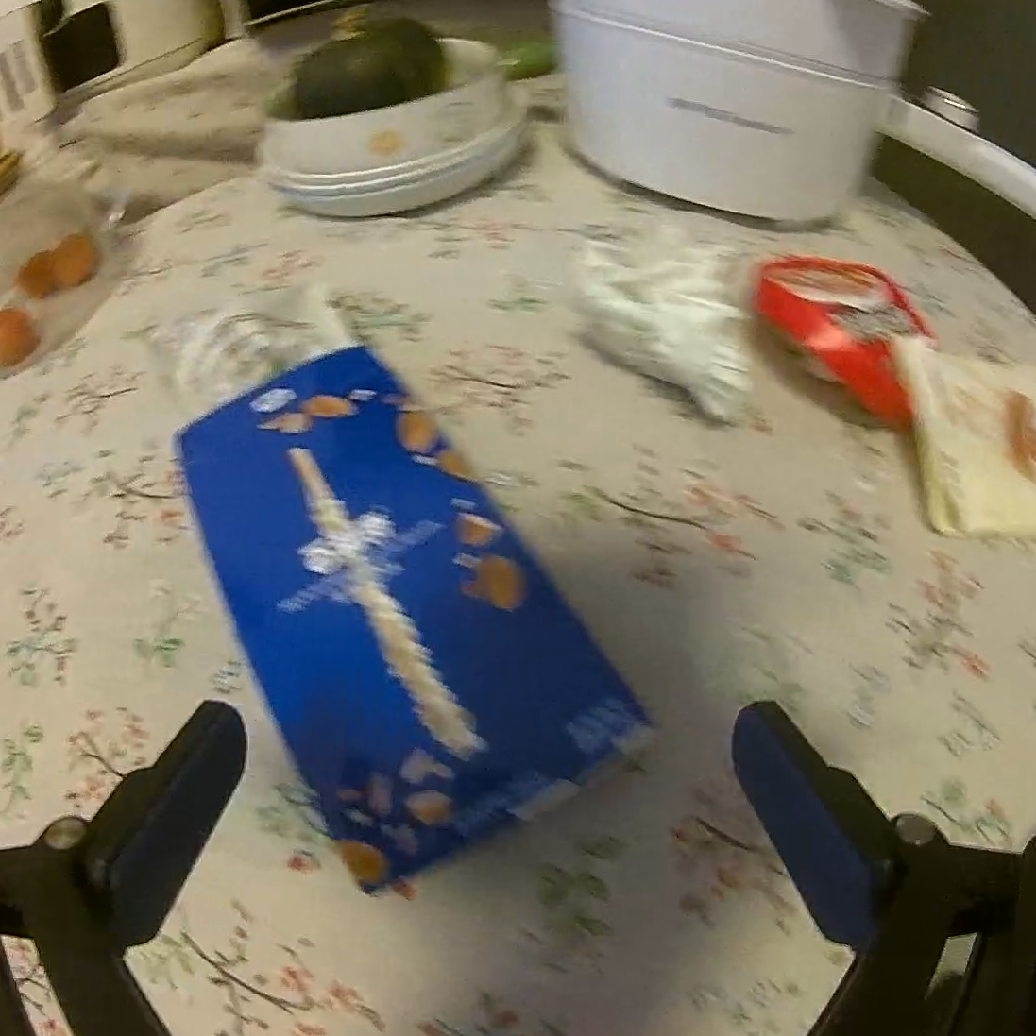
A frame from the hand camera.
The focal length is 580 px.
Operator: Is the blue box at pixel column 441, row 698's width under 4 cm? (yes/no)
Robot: no
